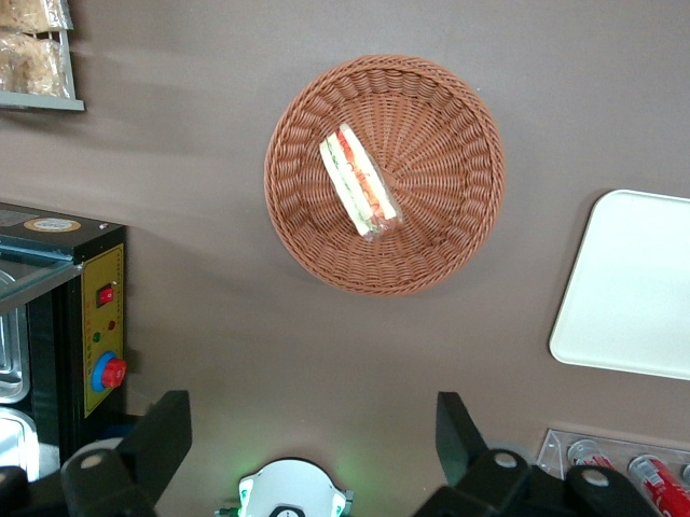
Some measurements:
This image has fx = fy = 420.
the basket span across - 29.1 centimetres
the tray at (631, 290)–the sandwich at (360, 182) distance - 43.6 centimetres
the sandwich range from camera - 47.4 centimetres
